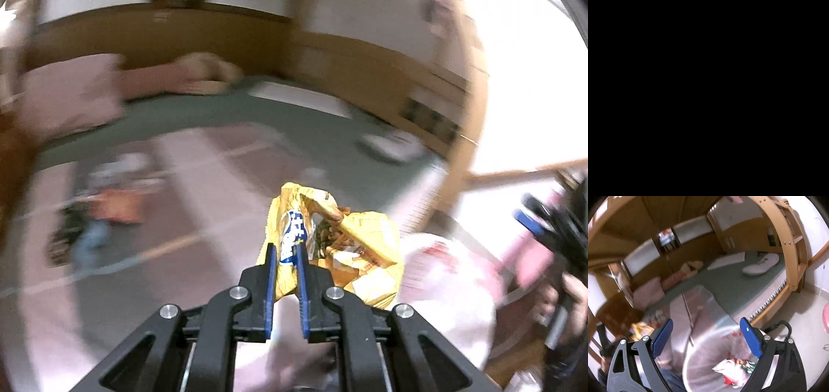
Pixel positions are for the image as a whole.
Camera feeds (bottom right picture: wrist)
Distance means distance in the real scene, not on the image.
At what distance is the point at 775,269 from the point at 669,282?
4.147 ft

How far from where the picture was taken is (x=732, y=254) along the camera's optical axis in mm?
1348

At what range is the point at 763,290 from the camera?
1.515ft

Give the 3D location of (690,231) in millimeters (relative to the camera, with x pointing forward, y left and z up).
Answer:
(1424, 319, 1160)

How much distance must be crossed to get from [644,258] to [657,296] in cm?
91.7

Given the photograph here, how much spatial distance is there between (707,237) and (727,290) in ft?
4.616

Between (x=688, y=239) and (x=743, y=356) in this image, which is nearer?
(x=743, y=356)

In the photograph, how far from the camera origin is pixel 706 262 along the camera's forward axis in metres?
1.578

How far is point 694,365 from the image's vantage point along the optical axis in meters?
0.238

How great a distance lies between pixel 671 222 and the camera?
1.077m

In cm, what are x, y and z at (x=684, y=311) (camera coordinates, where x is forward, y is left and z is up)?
(62.1, 15.9, -12.1)

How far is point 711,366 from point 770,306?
37.9cm

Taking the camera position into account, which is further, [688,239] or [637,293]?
[688,239]

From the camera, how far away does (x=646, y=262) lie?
1368 millimetres

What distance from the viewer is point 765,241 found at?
0.786 metres

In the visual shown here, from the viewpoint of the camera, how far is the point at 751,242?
993 mm

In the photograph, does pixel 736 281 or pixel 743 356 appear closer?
pixel 743 356

